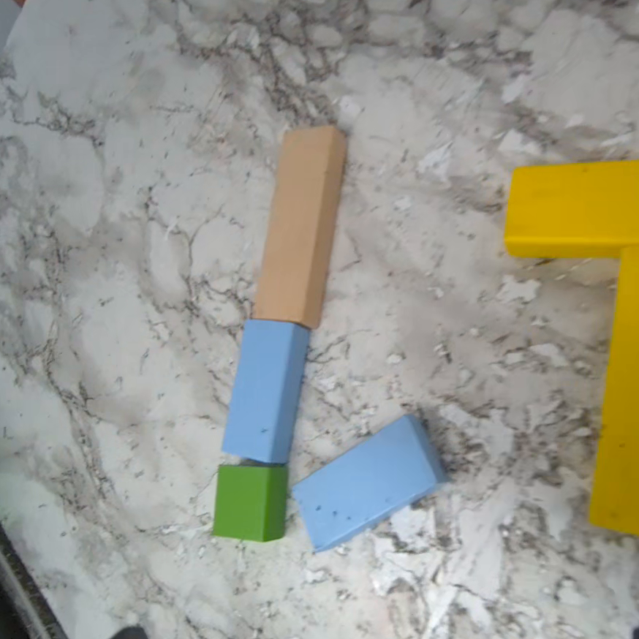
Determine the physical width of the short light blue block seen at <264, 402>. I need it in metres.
0.032 m

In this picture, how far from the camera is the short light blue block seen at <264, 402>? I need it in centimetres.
22.5 cm

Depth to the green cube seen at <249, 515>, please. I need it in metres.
0.219 m

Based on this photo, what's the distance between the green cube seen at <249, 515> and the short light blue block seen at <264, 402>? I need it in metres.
0.047 m

